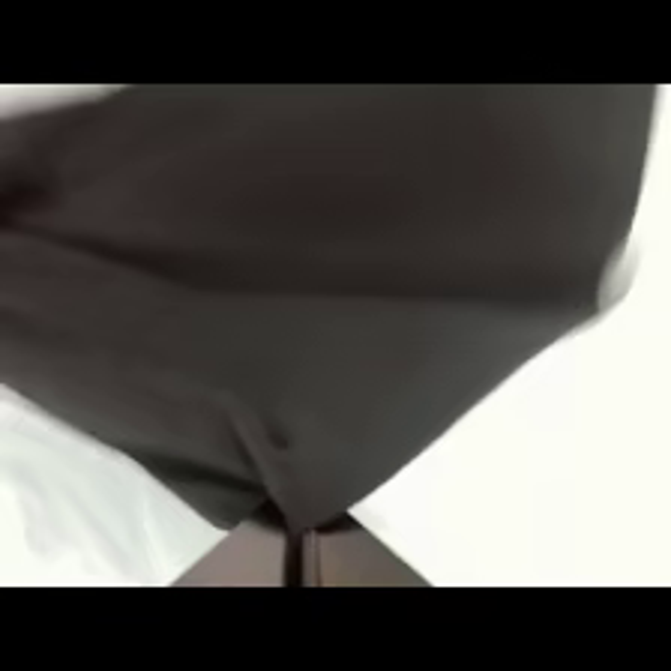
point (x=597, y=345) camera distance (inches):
14.7
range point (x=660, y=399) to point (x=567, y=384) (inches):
1.8
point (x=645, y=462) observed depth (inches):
14.4
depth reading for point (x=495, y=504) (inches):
16.0
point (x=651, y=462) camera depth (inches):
14.3
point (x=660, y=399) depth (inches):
14.1
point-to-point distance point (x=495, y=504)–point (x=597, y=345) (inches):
4.3
